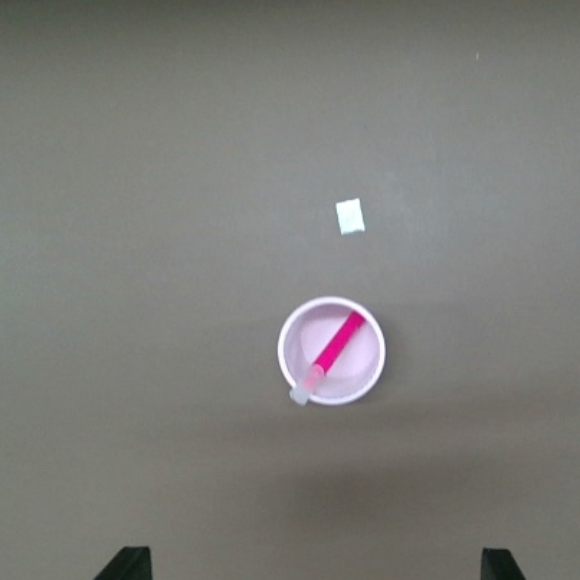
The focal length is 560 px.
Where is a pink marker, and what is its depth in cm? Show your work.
Position in the image: (300, 393)
Edge pixels: (295, 401), (359, 316)
Size in the image = sqrt((359 - 295)**2 + (401 - 316)**2) = 106 px
Real size ~ 10.1 cm
Distance from the camera = focal length * real size / size in the image = 560 * 10.1 / 106 = 53.4 cm
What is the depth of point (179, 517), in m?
0.592
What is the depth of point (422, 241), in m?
0.543
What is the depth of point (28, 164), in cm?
54.7
